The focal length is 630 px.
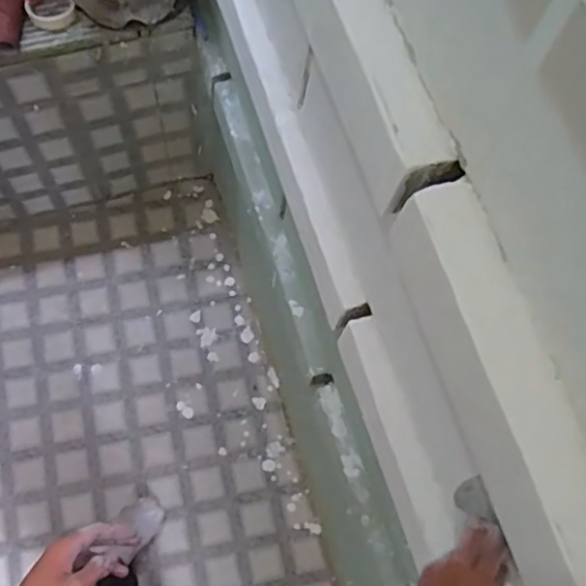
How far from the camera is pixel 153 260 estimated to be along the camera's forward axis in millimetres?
1614

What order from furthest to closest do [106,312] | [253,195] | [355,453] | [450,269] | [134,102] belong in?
[106,312]
[134,102]
[253,195]
[355,453]
[450,269]

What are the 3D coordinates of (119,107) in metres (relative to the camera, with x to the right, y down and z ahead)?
(-0.381, -0.398, 1.379)

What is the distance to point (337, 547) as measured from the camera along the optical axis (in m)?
1.393

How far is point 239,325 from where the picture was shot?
1.579 m

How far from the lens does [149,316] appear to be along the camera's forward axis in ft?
5.116

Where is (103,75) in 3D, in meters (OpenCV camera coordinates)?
(-0.383, -0.433, 1.279)

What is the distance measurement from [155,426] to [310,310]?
24.17 inches

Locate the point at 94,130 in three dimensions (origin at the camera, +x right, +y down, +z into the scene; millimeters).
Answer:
(-448, -361, 1412)

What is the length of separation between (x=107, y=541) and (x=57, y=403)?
3.038 ft

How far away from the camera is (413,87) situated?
53.0 cm

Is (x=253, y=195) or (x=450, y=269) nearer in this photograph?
(x=450, y=269)

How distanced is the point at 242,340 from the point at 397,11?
109.5 centimetres

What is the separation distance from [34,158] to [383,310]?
0.997m

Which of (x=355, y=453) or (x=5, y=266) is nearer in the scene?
(x=355, y=453)

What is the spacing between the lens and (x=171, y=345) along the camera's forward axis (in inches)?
60.65

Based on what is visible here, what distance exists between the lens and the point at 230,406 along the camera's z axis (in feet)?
4.909

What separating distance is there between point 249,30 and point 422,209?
0.530 metres

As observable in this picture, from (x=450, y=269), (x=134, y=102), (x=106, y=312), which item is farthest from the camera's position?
(x=106, y=312)

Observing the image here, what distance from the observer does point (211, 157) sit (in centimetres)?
167.3

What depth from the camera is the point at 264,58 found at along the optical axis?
879 millimetres

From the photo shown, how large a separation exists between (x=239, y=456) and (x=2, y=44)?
0.980m

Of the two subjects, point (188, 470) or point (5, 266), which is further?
point (5, 266)
